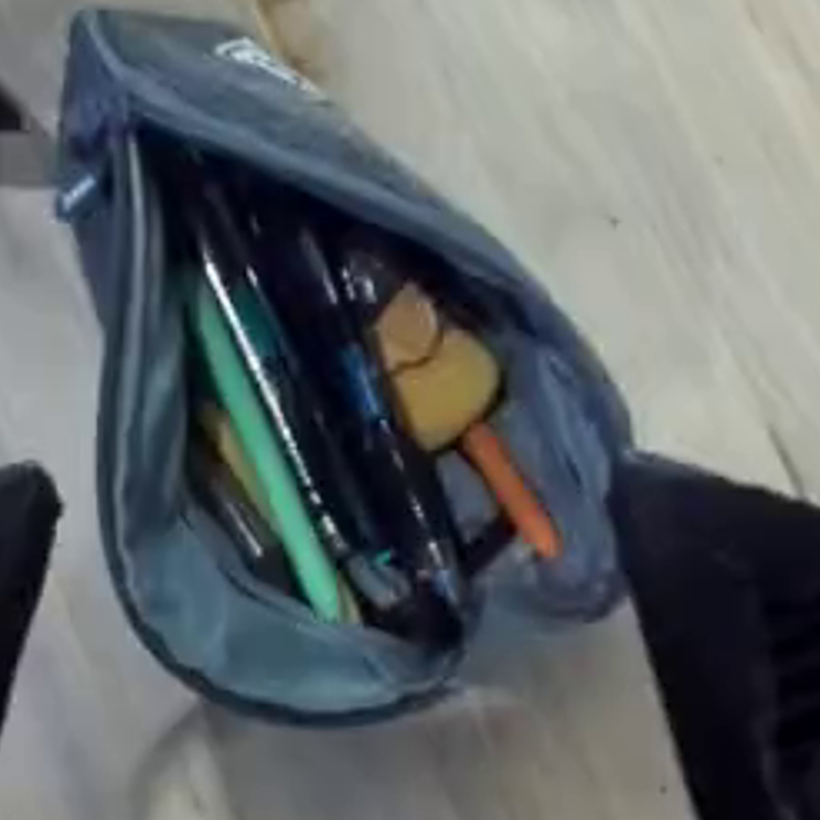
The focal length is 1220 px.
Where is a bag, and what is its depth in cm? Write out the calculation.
Location: (181, 91)
Endpoints: (101, 383), (567, 321)
Size in the image = sqrt((567 - 101)**2 + (383 - 321)**2) = 470 px
Physical size ~ 12.0 cm
Depth = focal length * physical size / size in the image = 1220 * 12.0 / 470 = 31.1 cm
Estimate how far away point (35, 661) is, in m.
0.399
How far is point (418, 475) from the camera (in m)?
0.354
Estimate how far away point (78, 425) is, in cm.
40.7
